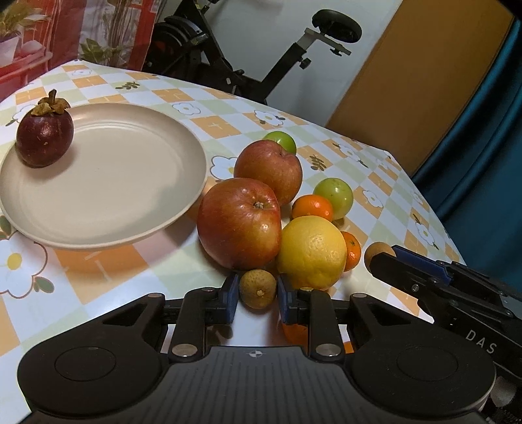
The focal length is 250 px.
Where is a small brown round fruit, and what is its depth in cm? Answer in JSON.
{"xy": [258, 284], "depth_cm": 14.5}
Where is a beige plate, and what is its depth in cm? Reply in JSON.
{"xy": [131, 171], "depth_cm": 19.9}
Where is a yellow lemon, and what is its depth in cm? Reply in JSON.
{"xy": [312, 252], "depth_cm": 16.0}
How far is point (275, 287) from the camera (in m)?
0.150
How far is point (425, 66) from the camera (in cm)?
44.4
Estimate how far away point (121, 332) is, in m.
0.063
